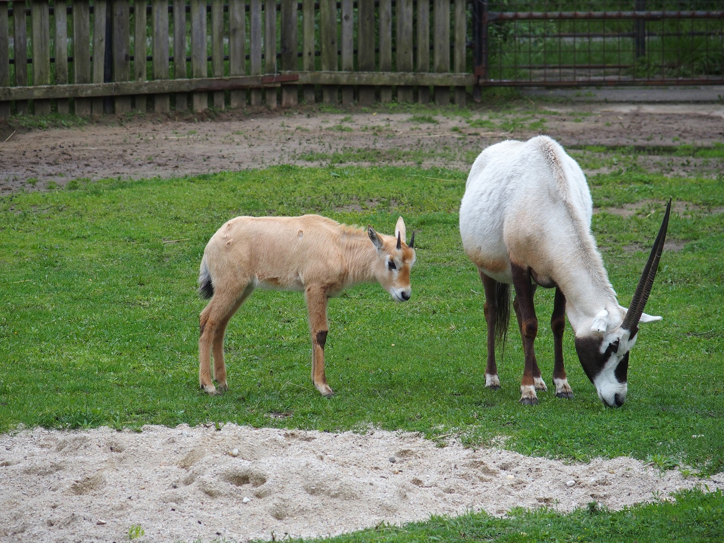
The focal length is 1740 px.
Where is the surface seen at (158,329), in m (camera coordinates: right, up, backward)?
(-2.12, -0.61, -18.20)

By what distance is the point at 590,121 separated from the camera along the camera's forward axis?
34406 mm

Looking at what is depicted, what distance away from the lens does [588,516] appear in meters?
10.4

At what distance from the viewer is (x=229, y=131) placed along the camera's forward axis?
32187 millimetres

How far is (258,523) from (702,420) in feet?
14.8

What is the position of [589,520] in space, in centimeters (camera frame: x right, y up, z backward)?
(133, -146, -1022)

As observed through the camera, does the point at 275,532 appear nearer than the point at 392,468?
Yes

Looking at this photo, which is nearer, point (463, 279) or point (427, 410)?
point (427, 410)

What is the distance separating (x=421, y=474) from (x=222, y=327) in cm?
372

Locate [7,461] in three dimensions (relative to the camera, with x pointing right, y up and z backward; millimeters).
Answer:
(-2393, -1282, -11789)

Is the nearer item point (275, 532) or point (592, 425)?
point (275, 532)

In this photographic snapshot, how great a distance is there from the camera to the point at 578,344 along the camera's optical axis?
13.6 metres

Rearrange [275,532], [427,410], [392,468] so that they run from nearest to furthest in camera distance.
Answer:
[275,532] < [392,468] < [427,410]

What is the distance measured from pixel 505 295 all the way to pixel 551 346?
5.92ft

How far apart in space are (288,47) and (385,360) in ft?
62.4

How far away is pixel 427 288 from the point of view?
21.0 metres

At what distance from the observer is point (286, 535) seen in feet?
32.2

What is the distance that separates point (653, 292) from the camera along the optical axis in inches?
824

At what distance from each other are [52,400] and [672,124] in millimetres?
22321

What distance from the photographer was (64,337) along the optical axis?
17469 millimetres

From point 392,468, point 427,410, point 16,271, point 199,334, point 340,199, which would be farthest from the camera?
point 340,199

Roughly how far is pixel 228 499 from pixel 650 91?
30.5 metres

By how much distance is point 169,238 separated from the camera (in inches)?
941
